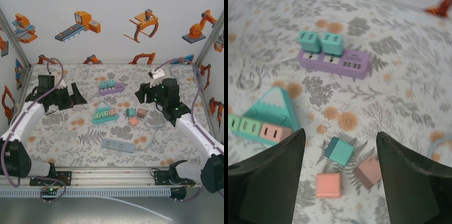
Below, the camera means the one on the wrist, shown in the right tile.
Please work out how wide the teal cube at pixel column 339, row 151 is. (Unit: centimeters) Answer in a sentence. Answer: Edge to edge, the teal cube at pixel column 339, row 151 spans 4.6 centimeters.
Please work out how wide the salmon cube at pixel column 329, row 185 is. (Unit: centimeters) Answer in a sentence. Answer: Edge to edge, the salmon cube at pixel column 329, row 185 spans 4.3 centimeters.
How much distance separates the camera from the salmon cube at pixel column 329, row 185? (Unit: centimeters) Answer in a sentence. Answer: In camera coordinates, the salmon cube at pixel column 329, row 185 has a depth of 31.5 centimeters.
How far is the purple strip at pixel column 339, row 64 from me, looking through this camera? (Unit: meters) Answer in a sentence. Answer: The z-distance from the camera to the purple strip at pixel column 339, row 64 is 0.394 meters.
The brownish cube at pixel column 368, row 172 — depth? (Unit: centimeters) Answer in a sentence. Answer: Looking through the camera, the brownish cube at pixel column 368, row 172 is about 31.5 centimeters away.
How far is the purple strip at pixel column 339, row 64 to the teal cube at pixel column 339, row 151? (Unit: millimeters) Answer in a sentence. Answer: Measured in 3D, the distance from the purple strip at pixel column 339, row 64 to the teal cube at pixel column 339, row 151 is 183 millimeters.
